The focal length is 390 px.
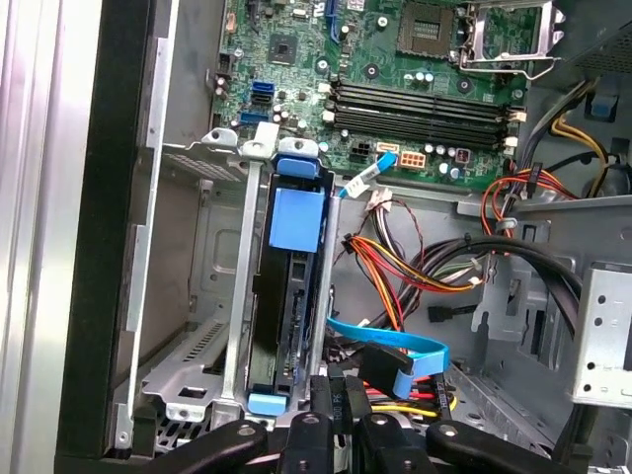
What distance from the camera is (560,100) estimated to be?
0.308 metres

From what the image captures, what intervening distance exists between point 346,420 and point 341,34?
10.92 inches

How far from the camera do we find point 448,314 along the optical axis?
0.328 m

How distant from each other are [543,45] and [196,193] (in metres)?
0.284

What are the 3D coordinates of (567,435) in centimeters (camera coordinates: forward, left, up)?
(19.4, -12.6, -9.7)

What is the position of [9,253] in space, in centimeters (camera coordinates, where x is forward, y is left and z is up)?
(32.6, 25.9, -0.9)

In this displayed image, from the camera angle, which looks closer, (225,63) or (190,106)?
(190,106)

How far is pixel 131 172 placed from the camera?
0.153 metres

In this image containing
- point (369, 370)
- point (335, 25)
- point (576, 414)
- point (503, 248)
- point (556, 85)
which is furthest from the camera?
point (556, 85)

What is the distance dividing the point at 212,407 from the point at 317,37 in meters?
0.273

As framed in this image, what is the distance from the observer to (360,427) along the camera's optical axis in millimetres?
110

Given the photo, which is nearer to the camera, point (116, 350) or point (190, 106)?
point (116, 350)

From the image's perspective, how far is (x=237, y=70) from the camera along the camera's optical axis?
11.95 inches

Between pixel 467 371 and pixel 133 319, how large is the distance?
271 millimetres

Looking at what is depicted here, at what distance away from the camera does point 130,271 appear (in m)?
0.160

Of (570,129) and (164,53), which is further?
(570,129)

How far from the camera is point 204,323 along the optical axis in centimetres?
29.9

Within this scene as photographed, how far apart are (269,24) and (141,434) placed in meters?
0.290

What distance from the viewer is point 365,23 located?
0.306 m

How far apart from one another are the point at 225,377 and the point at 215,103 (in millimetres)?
215

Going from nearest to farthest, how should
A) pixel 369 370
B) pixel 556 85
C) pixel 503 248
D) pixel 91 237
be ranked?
pixel 369 370 → pixel 91 237 → pixel 503 248 → pixel 556 85

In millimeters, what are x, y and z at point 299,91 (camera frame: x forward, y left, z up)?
(306, 13, 118)

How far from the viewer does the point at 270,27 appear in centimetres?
30.3
